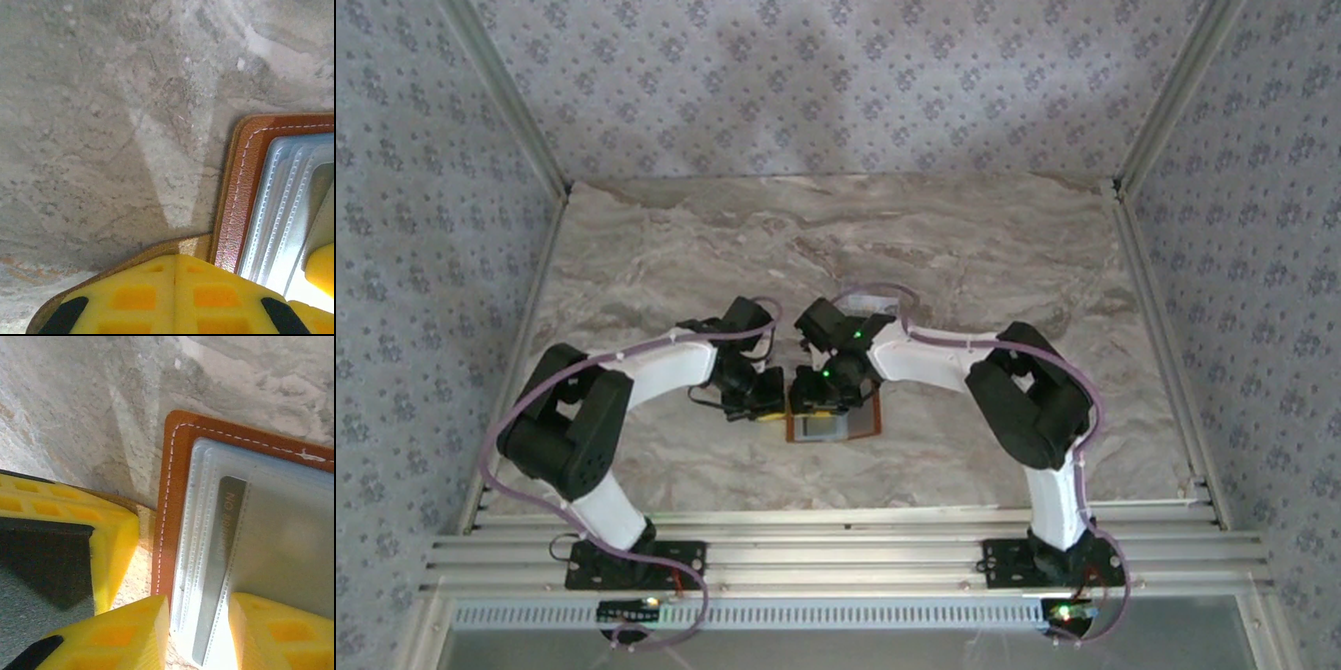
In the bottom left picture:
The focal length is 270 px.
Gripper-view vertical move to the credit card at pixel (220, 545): Up.
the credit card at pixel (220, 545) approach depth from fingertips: 0.8 centimeters.
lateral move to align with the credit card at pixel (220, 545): 0.6 centimeters right.
